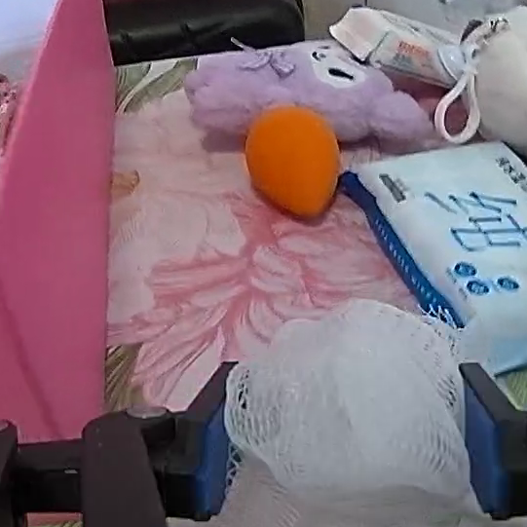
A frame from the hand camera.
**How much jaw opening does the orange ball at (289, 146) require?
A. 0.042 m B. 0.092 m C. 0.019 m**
A

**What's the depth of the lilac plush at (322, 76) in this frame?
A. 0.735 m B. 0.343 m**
B

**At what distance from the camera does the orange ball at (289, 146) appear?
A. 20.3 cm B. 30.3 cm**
B

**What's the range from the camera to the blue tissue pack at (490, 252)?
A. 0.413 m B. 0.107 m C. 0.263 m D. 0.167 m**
C

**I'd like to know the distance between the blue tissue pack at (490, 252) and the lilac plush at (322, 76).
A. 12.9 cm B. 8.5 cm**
A

